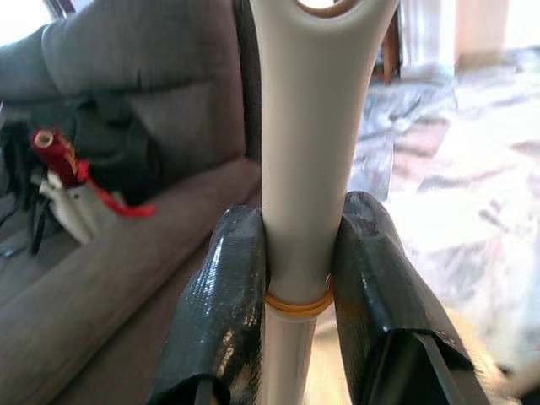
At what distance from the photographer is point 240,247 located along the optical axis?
0.072 meters

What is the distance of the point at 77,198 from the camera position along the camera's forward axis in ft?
2.267

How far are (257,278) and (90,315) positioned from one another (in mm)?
519

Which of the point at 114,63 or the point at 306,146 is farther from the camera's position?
the point at 114,63

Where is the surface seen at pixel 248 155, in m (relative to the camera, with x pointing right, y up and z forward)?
(-0.056, 0.107, 0.802)

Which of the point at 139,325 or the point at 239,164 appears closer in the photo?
the point at 139,325

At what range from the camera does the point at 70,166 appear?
0.547 m

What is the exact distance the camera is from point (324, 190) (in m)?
0.075

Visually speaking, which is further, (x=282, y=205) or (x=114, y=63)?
(x=114, y=63)

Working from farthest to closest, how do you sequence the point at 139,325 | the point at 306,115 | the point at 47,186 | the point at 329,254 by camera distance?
1. the point at 47,186
2. the point at 139,325
3. the point at 329,254
4. the point at 306,115

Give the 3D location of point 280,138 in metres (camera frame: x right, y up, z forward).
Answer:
(0.002, 0.013, 0.070)

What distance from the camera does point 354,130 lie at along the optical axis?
0.073 metres

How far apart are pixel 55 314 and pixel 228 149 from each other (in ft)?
1.461

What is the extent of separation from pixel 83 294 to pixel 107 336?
7.0 cm

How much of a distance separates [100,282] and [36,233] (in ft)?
1.131

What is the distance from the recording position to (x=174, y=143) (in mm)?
733

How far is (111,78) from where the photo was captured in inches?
30.81

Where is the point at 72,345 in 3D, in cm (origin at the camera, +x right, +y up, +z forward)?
(-27.4, -19.7, 46.8)

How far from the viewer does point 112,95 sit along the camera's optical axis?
79.2cm

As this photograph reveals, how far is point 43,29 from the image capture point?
93.3 cm

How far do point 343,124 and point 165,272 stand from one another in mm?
555

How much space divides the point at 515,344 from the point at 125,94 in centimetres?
105.3

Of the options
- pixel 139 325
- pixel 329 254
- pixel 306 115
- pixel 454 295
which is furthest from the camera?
pixel 454 295
